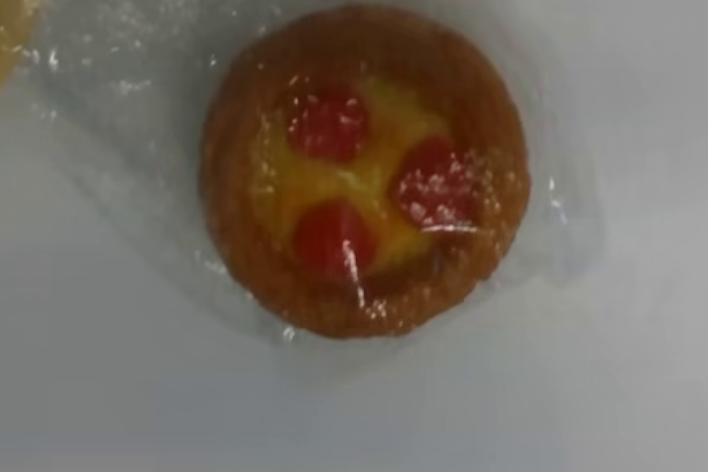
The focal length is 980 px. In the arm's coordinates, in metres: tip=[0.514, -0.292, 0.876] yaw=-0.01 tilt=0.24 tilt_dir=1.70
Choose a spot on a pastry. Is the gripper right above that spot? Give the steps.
Pastry: pixel (364, 168)
Going straight down, the gripper lands at: (375, 267)
Offset right in the image ≈ -0.003 m
Offset up in the image ≈ 0.022 m
Image right, in the arm's axes = (cos(yaw), sin(yaw)) = (cos(-0.01), sin(-0.01)) = (1.000, -0.010)
Image up, in the arm's axes = (-sin(yaw), cos(yaw)) = (0.010, 1.000)
Move = offset right * image right + offset up * image up = -0.003 * (1.000, -0.010) + 0.022 * (0.010, 1.000) = (-0.003, 0.022) m
New position = tip + move = (0.514, -0.292) + (-0.003, 0.022) = (0.511, -0.270) m
Distance to move = sqrt((-0.003)^2 + 0.022^2) = 0.022 m
Lined up (within 0.02 m)? 0.022 >= 0.02, so no
